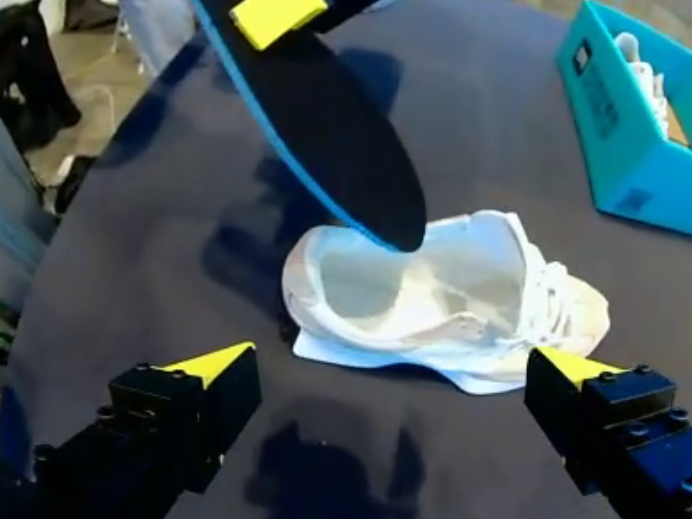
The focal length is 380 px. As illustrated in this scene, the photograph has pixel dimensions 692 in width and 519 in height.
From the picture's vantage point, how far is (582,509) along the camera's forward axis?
244mm

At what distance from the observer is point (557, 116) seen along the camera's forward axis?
1.528 ft

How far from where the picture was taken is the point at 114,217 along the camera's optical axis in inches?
14.40

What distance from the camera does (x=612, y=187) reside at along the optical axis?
1.176 ft

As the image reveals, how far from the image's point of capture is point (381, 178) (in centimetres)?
18.8

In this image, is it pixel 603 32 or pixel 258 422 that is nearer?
pixel 258 422

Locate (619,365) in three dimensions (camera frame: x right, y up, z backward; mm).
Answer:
(281, -123, -307)

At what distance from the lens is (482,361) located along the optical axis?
26.0 cm

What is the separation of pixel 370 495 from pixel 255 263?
231mm

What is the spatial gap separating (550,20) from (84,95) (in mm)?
2137

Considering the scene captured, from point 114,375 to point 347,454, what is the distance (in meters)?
0.22

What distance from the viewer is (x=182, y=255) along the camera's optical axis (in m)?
0.35

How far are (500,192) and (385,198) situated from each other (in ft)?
0.88

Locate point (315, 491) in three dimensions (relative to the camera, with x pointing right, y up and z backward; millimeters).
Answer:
(-30, -191, -265)

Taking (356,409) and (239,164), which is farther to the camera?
(239,164)

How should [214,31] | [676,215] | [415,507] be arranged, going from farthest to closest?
[676,215]
[415,507]
[214,31]

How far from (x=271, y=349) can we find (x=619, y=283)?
1.253 feet

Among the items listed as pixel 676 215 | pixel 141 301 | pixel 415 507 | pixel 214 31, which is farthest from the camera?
pixel 676 215

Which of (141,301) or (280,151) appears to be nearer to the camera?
(280,151)

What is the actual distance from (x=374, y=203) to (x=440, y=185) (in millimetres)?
246

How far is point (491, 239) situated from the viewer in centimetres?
22.2

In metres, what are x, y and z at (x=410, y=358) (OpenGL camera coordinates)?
(0.043, -0.069, -0.250)

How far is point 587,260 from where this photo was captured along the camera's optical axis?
1.189ft
